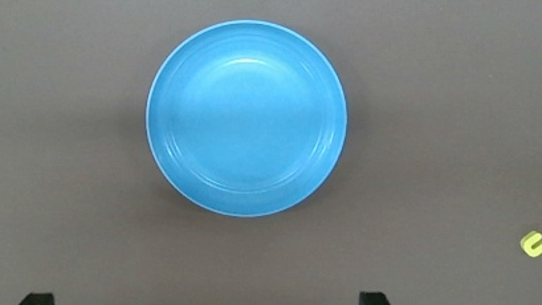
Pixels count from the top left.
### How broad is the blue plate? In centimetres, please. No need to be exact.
20

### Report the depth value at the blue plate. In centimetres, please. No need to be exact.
52

